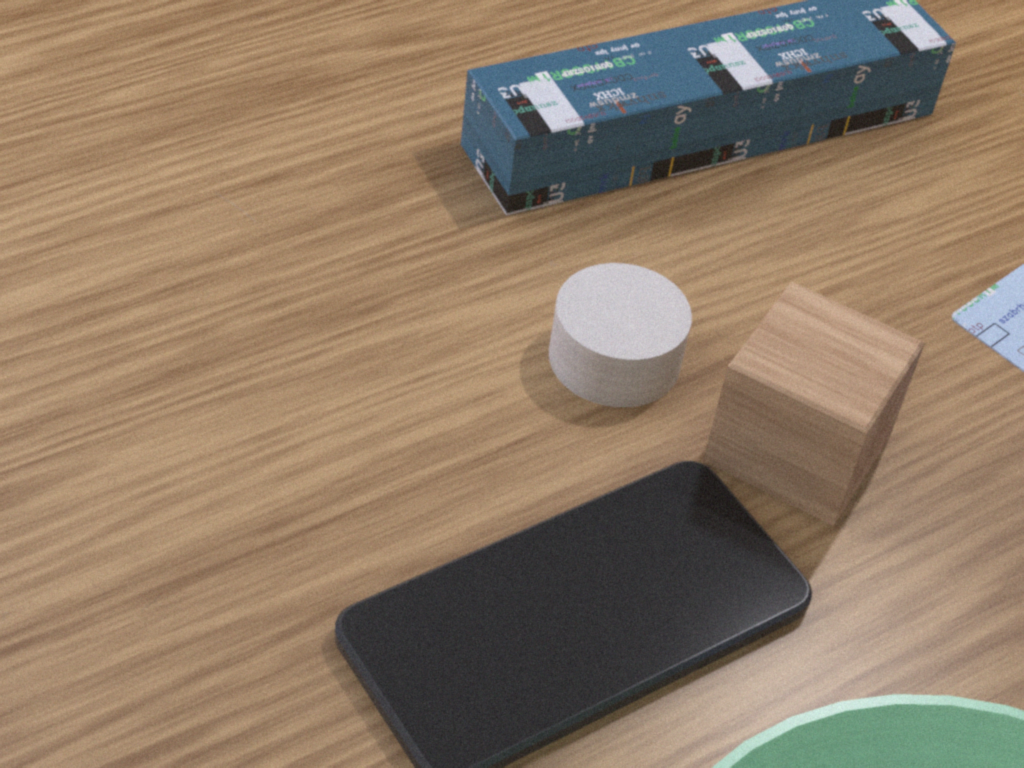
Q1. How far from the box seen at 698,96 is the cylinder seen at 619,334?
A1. 12.5 cm

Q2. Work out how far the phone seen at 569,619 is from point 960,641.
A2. 12.9 cm

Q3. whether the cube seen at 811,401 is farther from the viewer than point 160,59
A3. No

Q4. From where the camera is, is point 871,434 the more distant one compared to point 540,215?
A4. No

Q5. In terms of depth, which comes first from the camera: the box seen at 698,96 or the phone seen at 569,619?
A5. The phone

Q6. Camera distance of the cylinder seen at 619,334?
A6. 62.1 cm

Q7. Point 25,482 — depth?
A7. 58.4 cm

